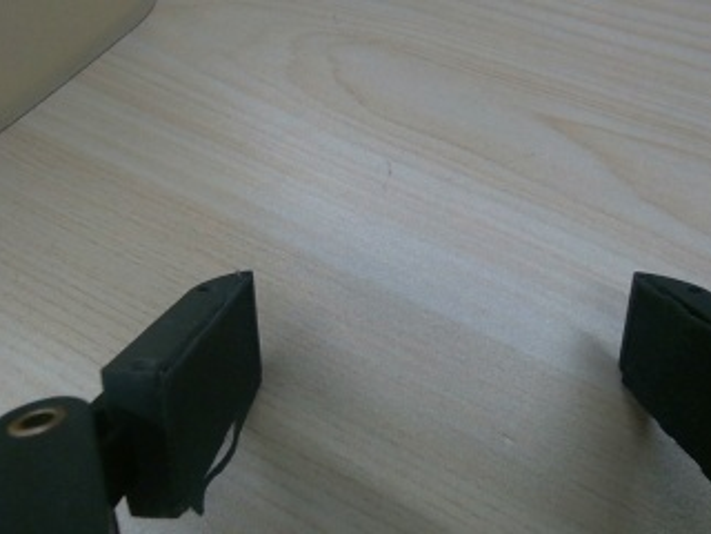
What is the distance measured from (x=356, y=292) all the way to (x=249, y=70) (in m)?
0.098

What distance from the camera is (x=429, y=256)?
0.132 metres

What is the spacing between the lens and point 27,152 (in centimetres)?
16.5

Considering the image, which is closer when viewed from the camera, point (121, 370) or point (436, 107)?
point (121, 370)

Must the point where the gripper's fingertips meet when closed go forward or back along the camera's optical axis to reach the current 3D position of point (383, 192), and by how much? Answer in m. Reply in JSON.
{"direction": "forward", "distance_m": 0.033}

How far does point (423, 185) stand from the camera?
0.144 meters

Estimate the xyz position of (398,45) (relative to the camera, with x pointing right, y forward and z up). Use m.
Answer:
(0.016, 0.176, 0.081)

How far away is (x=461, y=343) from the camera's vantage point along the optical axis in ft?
0.392

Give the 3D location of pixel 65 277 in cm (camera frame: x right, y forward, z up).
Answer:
(-7.9, 13.9, -0.3)

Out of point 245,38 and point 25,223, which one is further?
point 245,38

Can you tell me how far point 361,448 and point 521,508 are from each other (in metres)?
0.037

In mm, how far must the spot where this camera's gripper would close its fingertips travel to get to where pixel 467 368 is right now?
21

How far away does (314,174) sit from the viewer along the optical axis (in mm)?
150

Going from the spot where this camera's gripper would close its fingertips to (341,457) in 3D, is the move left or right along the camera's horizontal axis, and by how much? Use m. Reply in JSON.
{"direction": "left", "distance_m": 0.022}

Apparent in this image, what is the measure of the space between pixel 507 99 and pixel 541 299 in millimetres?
74

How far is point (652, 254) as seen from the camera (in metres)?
0.126

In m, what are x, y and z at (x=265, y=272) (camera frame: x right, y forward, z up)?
(-0.024, 0.135, -0.002)

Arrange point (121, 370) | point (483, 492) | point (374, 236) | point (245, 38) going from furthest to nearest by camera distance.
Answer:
point (245, 38), point (374, 236), point (483, 492), point (121, 370)

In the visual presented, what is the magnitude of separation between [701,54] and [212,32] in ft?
0.589

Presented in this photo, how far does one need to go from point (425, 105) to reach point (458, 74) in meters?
0.019

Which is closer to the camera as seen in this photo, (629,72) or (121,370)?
(121,370)

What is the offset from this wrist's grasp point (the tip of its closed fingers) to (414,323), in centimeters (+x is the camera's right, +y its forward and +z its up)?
(-0.3, 1.2, -0.8)

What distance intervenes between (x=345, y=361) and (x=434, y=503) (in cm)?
3.8

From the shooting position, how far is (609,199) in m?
0.136

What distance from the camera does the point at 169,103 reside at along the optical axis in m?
0.171

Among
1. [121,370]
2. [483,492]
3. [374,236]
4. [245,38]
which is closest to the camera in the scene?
[121,370]

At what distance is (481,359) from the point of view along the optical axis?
11.7cm
